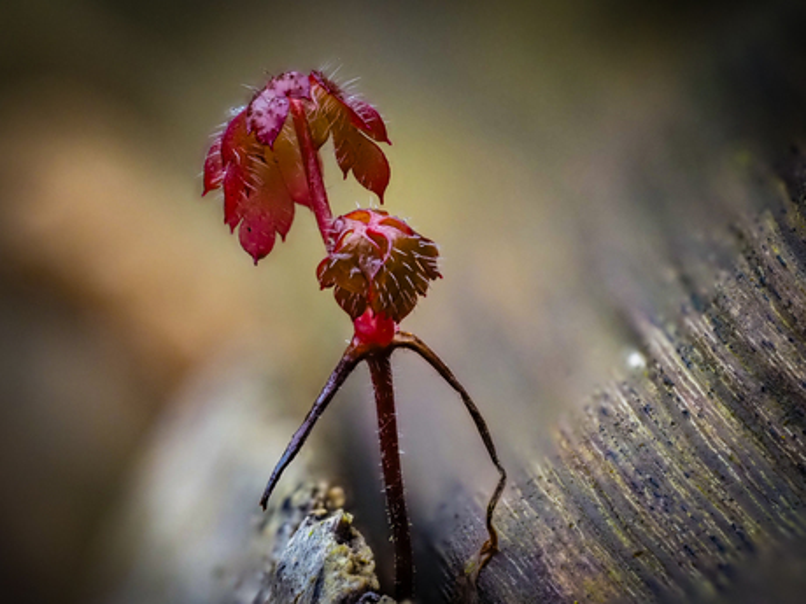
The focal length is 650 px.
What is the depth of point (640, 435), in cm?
4.2
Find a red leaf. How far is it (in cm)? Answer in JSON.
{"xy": [254, 189], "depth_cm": 3.9}
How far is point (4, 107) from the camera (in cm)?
5.8
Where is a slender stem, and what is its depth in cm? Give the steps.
Position in the image: (393, 471)
Edge pixels: (379, 351), (407, 597)
Size in pixels = sqrt((407 - 379)^2 + (597 - 351)^2) = 248 px
Physical size: about 1.6 cm
Depth = focal length * physical size / size in pixels = 650 * 1.6 / 248 = 4.2 cm
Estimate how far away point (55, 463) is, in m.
0.055
